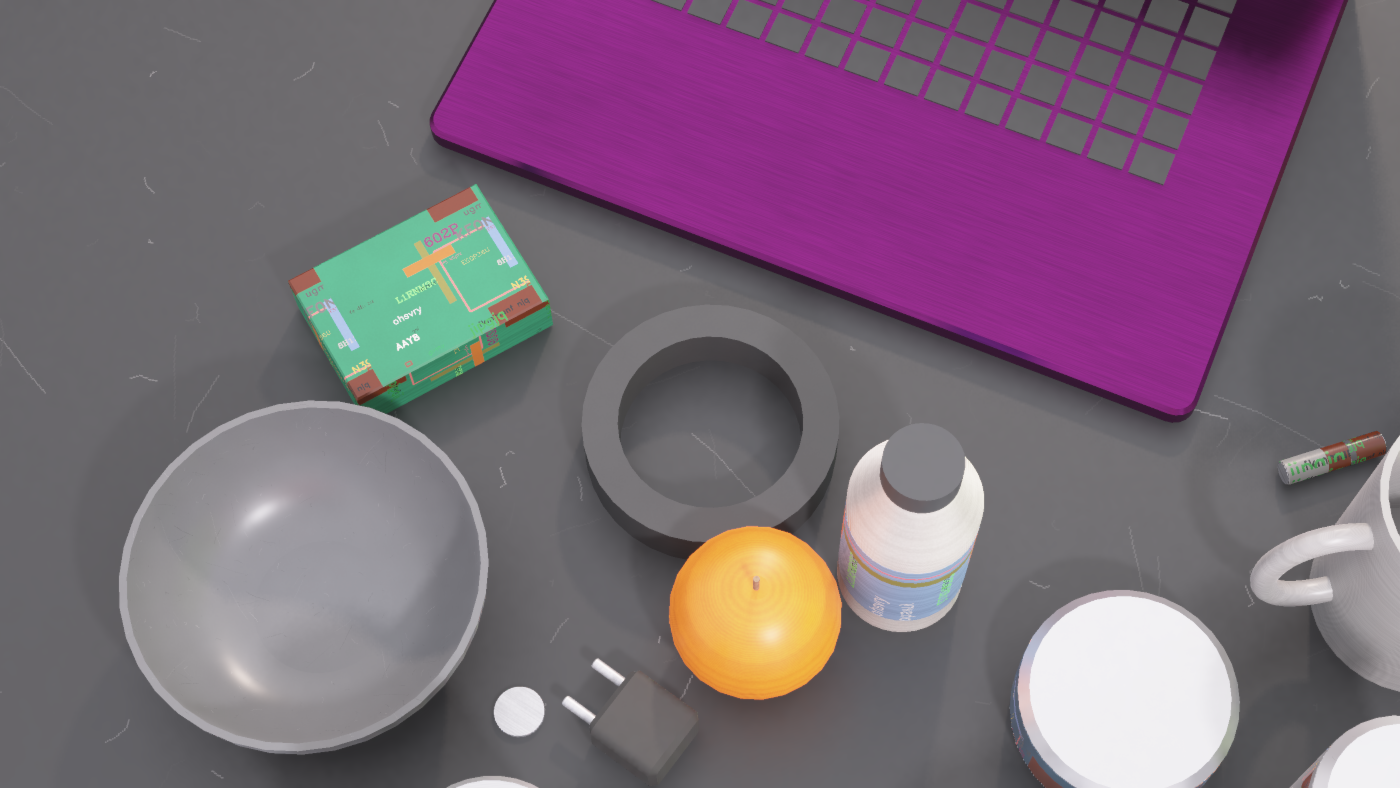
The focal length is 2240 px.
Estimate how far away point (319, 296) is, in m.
0.936
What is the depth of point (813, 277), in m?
0.956
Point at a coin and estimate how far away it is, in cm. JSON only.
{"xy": [519, 711], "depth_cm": 89.0}
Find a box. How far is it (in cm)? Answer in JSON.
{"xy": [422, 302], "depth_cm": 93.5}
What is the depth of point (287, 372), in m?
0.952
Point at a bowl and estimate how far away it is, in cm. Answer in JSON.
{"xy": [304, 577], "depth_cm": 91.1}
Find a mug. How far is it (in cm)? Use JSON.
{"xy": [1350, 577], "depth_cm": 85.3}
